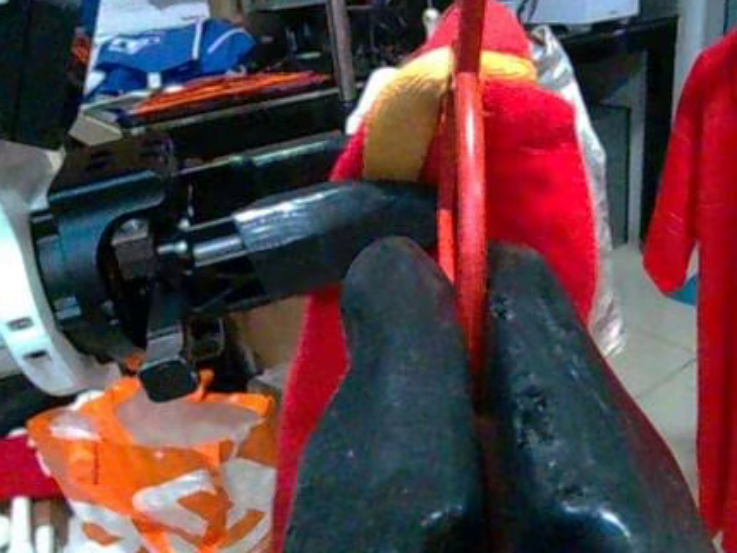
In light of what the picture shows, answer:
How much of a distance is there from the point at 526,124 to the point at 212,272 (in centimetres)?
8.5

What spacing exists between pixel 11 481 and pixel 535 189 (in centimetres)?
123.8

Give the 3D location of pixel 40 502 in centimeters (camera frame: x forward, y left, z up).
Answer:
(114.5, 52.2, -35.8)

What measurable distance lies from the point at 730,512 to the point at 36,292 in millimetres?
835

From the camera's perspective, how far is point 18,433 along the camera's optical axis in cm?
127.7

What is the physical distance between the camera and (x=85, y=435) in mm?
984

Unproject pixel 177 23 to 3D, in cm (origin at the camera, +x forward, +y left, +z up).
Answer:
(150.0, 42.1, 55.8)

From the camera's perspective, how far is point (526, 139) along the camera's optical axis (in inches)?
4.82

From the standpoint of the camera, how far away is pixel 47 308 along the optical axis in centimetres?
17.2

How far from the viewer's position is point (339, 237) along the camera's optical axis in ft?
0.499

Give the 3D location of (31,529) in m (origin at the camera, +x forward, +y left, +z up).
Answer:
(1.095, 0.510, -0.383)

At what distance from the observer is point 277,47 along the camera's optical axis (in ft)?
4.302

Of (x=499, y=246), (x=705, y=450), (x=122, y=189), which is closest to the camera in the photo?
(x=499, y=246)

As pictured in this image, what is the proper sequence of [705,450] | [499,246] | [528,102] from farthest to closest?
[705,450] → [528,102] → [499,246]

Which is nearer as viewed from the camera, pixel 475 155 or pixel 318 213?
pixel 475 155

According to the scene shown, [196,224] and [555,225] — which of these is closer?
[555,225]

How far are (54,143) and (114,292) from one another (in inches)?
1.50

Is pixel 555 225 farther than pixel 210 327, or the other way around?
pixel 210 327

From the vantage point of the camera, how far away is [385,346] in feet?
0.232

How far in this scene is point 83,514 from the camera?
100.4cm

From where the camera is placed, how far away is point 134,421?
98.8 cm

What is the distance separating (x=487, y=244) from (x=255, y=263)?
0.082 metres
